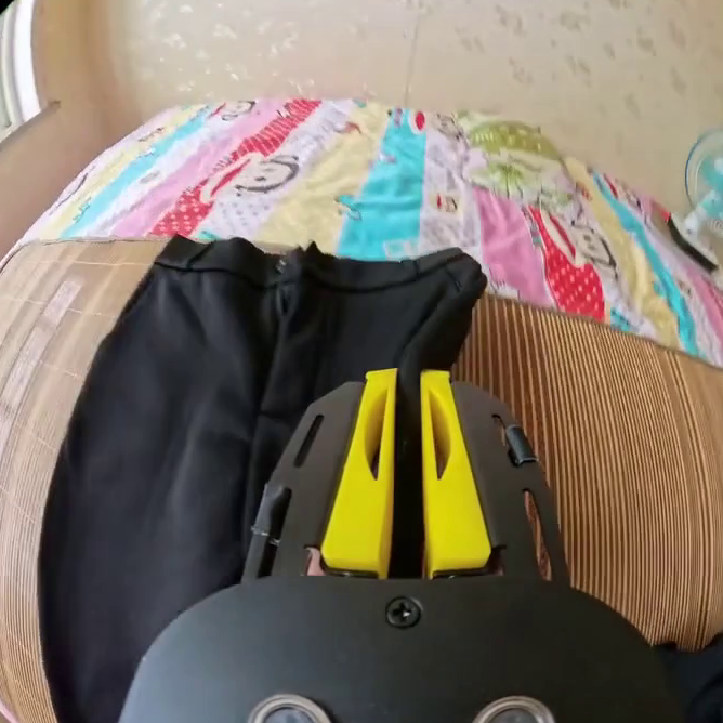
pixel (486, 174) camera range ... 53 centimetres
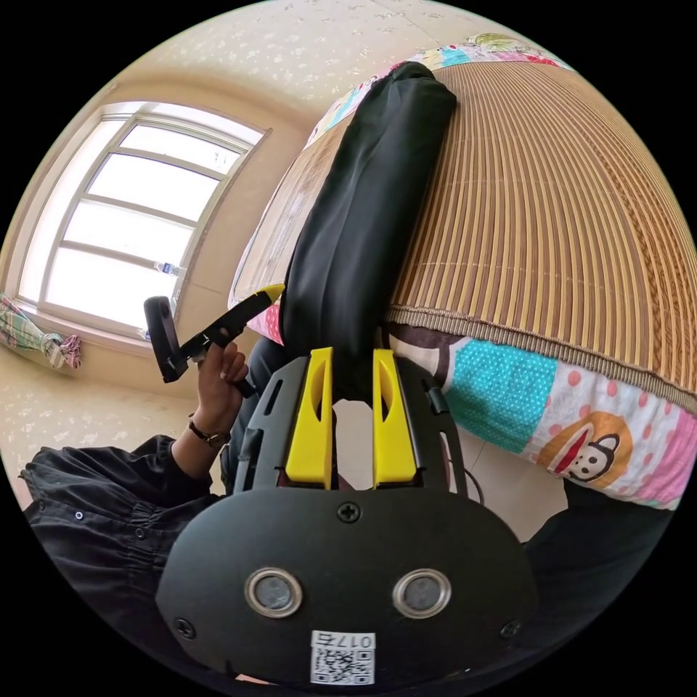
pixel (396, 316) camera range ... 15 centimetres
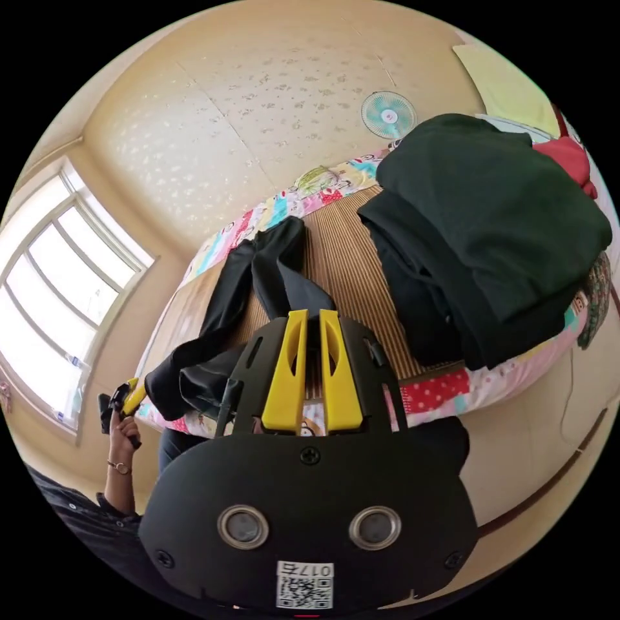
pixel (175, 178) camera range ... 101 centimetres
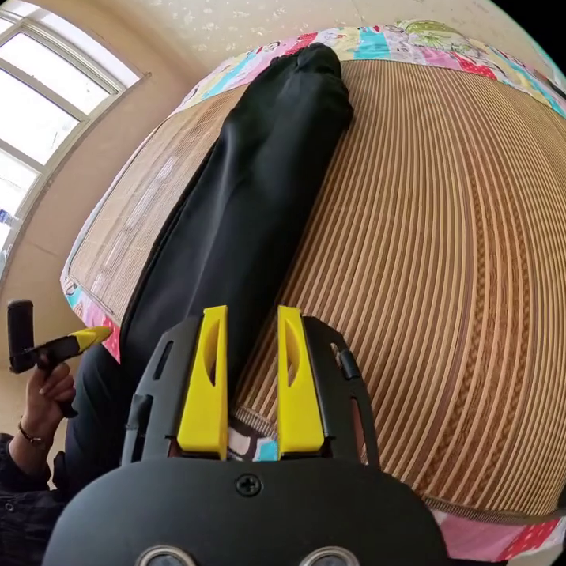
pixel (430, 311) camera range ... 14 centimetres
